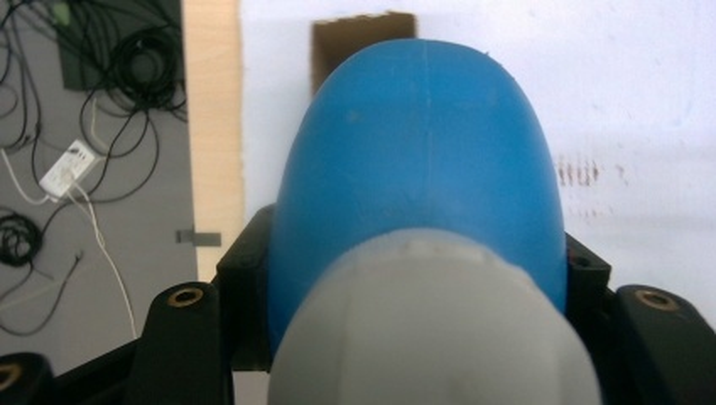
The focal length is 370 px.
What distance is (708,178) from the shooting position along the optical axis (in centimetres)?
48.6

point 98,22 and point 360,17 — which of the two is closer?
point 360,17

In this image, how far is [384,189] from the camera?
0.07 meters

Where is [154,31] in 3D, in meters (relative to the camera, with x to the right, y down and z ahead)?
(-0.606, -0.513, 1.086)

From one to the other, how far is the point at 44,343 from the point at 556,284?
5.556 feet

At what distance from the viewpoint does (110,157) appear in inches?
45.93

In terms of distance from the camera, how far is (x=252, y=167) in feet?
1.70

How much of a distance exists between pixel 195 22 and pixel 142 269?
968mm

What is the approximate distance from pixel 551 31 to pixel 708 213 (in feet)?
1.07

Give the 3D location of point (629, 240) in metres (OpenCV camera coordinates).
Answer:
(0.375, 0.053, 0.499)

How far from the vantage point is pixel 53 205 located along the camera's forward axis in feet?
3.91

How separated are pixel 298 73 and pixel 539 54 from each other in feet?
1.06

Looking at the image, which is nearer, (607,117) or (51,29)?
(607,117)

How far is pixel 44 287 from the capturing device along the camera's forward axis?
122.8 centimetres

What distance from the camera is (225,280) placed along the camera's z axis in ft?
0.27

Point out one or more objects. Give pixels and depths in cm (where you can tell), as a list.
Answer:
- box [358,39]
- pale grey cap [431,329]: 5.3 cm

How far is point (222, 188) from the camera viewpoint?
53.5 centimetres

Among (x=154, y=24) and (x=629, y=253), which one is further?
(x=154, y=24)
